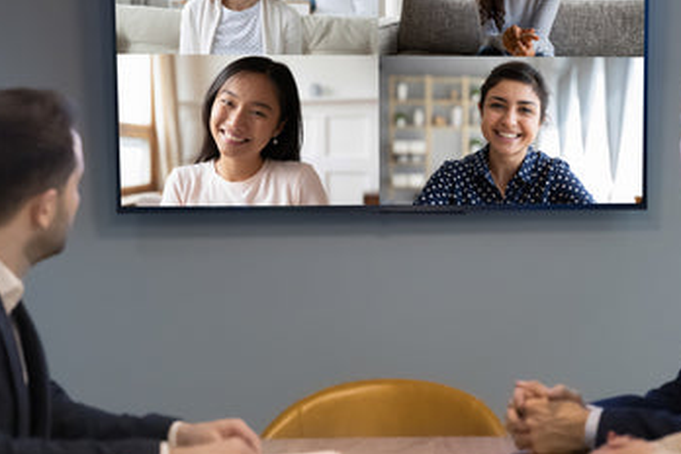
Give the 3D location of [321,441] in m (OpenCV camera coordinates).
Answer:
(-0.04, 0.46, 2.62)

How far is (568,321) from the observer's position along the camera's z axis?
4.34 meters

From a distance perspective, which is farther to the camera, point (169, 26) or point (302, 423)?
point (169, 26)

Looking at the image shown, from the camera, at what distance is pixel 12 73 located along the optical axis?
14.1 ft

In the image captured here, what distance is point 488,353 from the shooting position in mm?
4338

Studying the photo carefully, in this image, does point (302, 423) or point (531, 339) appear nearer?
point (302, 423)

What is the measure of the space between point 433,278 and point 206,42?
1136mm

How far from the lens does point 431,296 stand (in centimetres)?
433

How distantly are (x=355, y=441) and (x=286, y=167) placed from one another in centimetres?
177

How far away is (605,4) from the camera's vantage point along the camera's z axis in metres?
4.18

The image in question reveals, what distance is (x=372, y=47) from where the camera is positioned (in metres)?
4.19

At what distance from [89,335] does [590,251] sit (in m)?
1.79

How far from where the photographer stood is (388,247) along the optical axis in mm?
4312

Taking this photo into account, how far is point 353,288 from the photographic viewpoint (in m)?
4.33

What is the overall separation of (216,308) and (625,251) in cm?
145

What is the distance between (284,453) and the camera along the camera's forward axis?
8.17ft

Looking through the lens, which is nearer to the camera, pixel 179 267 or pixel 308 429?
pixel 308 429

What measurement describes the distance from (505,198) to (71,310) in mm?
1568

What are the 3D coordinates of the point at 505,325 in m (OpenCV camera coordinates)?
(0.58, 0.35, 4.34)

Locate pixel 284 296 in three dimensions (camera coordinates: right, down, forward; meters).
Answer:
(-0.20, 0.24, 4.32)

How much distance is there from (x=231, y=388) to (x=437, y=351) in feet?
2.43
